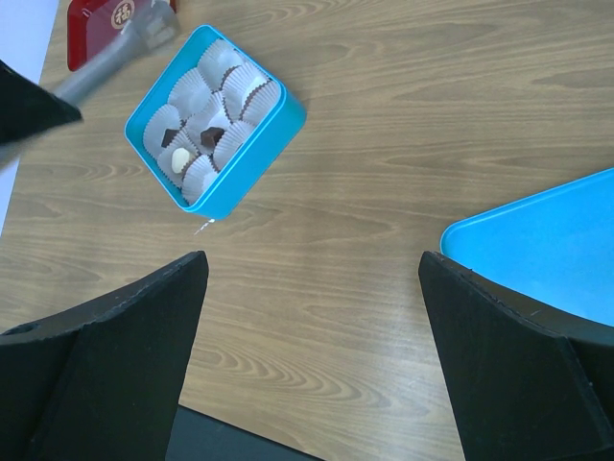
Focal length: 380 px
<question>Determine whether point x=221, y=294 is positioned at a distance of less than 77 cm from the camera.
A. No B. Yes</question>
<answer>B. Yes</answer>
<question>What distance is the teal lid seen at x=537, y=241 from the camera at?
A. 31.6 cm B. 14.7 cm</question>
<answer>A. 31.6 cm</answer>
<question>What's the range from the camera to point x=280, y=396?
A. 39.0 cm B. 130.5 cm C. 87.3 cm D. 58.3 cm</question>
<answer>A. 39.0 cm</answer>
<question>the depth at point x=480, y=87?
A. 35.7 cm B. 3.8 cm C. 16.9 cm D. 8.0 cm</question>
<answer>A. 35.7 cm</answer>
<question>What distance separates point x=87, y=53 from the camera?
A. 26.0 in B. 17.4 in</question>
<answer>A. 26.0 in</answer>
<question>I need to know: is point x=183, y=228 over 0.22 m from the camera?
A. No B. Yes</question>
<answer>B. Yes</answer>
